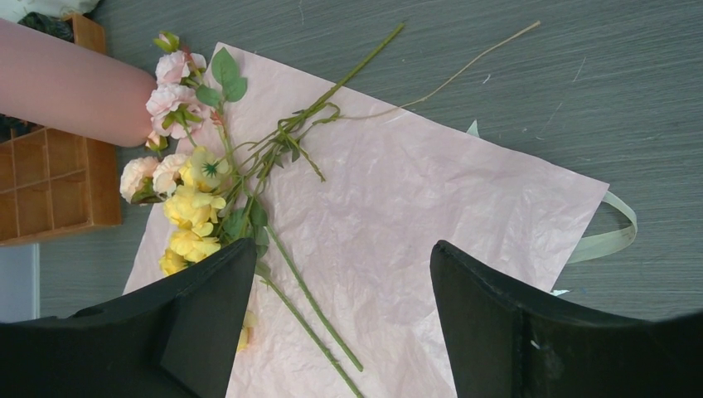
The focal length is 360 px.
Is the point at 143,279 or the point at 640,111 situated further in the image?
the point at 143,279

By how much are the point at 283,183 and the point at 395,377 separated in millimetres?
281

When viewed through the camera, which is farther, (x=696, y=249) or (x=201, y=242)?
(x=201, y=242)

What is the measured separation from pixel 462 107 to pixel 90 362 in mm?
421

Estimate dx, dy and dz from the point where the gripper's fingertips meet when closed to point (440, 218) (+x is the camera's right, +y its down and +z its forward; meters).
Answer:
(0.109, -0.001, 0.259)

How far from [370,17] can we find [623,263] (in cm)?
39.9

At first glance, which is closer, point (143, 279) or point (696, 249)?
point (696, 249)

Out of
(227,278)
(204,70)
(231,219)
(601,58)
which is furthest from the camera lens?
(204,70)

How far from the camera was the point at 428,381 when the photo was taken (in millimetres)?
410

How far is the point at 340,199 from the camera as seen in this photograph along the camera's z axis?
45.6cm

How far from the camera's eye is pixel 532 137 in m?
0.390

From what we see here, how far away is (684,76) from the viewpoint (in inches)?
13.70

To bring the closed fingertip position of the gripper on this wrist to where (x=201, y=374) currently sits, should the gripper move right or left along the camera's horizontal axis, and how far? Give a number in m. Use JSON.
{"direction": "left", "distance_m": 0.036}

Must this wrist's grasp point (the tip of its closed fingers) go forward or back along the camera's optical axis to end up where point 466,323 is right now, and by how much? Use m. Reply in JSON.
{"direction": "back", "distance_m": 0.044}

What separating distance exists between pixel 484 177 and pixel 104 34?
662 mm

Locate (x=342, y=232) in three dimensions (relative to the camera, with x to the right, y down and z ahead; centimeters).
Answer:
(-0.5, 3.7, 45.2)

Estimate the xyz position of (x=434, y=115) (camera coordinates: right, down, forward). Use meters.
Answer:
(0.104, -0.104, 0.424)

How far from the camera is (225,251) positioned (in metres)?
0.125

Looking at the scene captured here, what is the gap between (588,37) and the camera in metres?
0.376

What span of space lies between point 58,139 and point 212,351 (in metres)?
0.671

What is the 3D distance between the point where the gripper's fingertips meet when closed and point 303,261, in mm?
329

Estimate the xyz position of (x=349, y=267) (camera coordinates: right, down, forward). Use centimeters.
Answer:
(0.3, 7.9, 44.6)

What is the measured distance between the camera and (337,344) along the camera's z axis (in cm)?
44.9

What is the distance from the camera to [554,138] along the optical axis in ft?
1.256

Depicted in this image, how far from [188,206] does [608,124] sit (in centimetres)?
47.5

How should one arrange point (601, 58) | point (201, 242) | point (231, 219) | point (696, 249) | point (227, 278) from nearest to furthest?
point (227, 278), point (696, 249), point (601, 58), point (201, 242), point (231, 219)

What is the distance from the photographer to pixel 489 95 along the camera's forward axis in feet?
1.330
